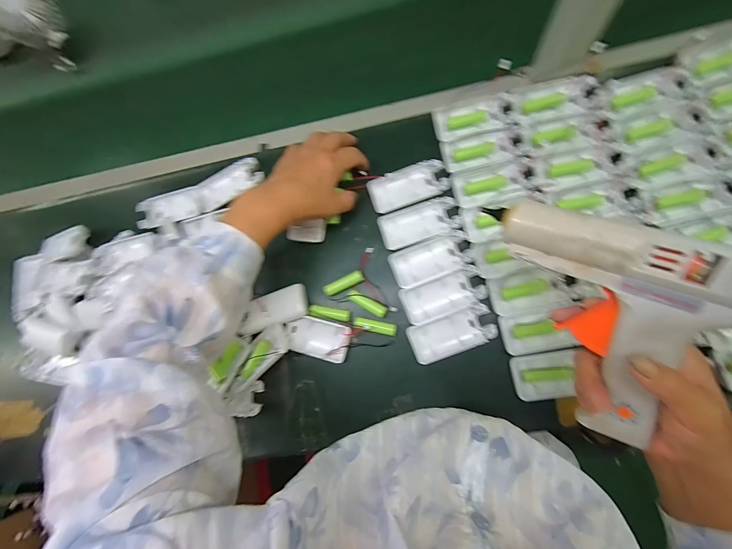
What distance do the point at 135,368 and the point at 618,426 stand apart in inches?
14.81

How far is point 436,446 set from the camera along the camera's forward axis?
254mm

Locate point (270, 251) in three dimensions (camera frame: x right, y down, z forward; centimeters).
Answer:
(-13.5, -3.2, 43.6)

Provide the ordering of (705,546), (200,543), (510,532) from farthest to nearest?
1. (705,546)
2. (510,532)
3. (200,543)

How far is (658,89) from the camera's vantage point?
1.183 ft

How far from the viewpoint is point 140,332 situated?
0.237 meters

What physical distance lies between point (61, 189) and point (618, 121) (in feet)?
2.577

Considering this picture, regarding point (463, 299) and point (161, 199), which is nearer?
point (463, 299)

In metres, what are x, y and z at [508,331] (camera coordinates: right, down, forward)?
(0.163, 0.065, 0.355)

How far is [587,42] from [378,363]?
41.7 centimetres

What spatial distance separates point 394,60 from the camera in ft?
1.849

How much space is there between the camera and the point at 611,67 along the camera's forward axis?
0.365 m

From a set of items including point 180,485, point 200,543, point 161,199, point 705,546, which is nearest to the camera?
point 200,543

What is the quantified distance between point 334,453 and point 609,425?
8.89 inches

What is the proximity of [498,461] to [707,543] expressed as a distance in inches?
6.66

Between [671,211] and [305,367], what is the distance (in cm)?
45.3

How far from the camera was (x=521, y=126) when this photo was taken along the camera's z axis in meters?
0.378

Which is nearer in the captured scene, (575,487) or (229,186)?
(575,487)

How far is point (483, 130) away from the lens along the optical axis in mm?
389

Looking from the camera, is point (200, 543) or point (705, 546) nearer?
point (200, 543)

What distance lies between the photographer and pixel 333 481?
23.8 cm

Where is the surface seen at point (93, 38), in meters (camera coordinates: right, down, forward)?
(-0.507, -0.441, 0.578)

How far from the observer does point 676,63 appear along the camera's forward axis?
13.84 inches
